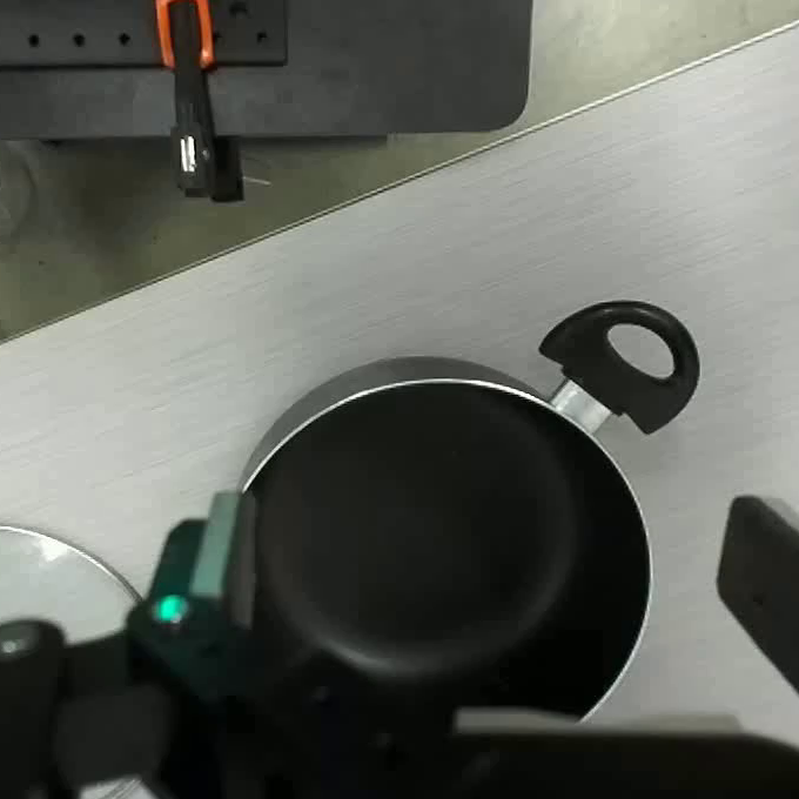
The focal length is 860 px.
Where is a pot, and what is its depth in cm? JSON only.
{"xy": [448, 568], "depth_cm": 59.8}
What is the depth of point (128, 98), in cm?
51.5
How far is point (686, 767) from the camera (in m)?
0.091
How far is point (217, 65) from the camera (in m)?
0.509
